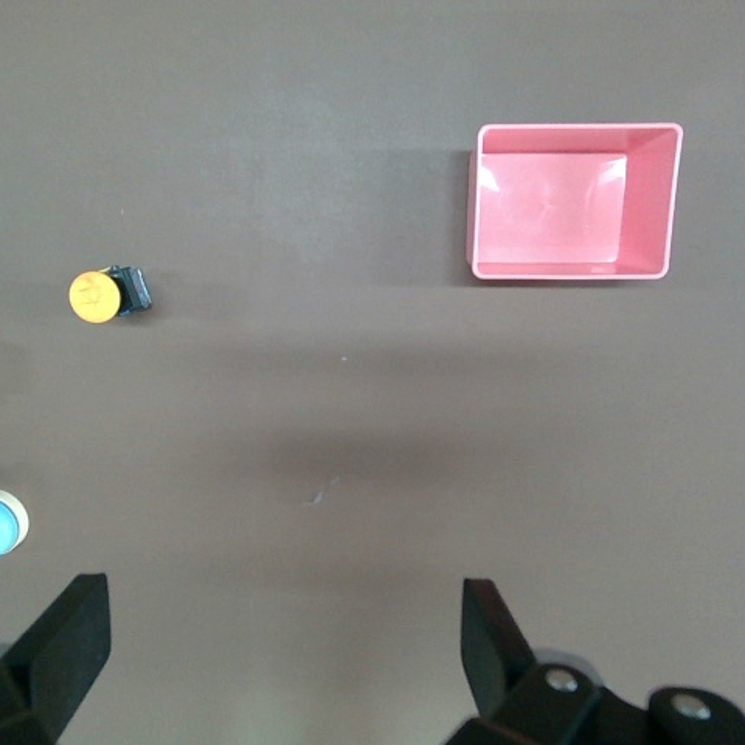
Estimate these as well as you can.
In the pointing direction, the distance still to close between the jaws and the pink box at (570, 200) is 35.5 cm.
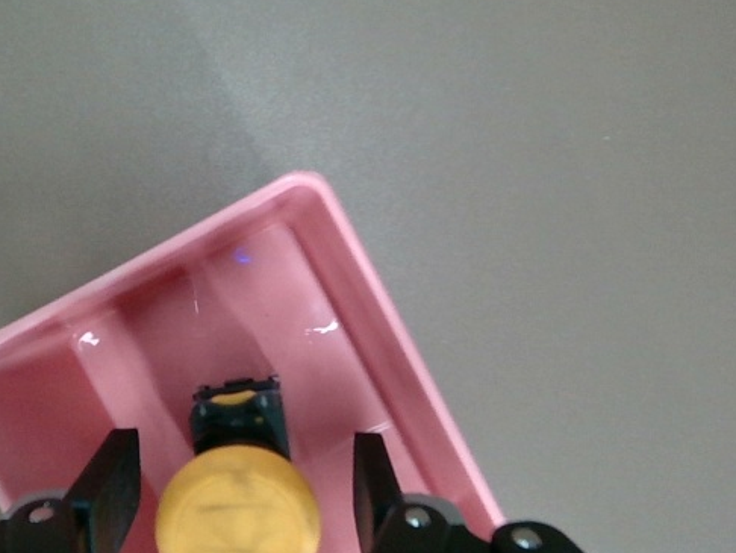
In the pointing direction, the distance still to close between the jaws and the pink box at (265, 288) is 5.5 cm.
